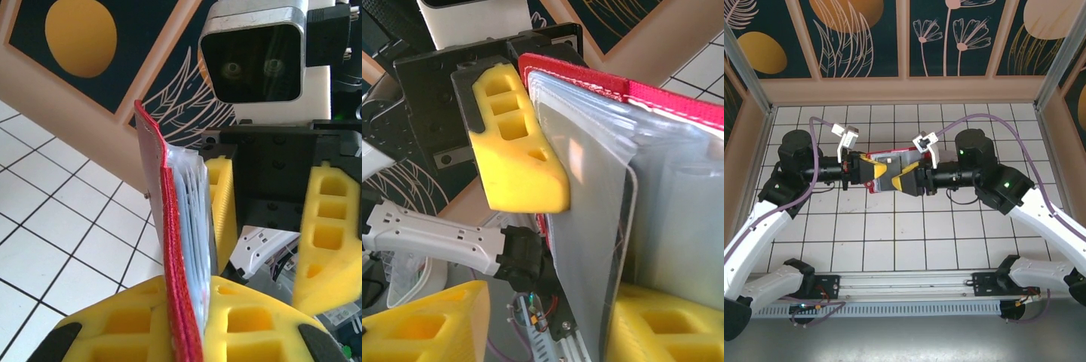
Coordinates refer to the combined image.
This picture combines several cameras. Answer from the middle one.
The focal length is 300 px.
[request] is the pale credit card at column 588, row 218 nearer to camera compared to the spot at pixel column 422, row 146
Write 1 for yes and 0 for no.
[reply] 1
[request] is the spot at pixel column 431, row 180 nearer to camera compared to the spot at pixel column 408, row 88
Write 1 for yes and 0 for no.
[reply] 0
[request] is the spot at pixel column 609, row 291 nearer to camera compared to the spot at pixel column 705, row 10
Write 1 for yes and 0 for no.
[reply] 1
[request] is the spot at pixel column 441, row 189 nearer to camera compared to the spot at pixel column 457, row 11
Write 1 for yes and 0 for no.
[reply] 0
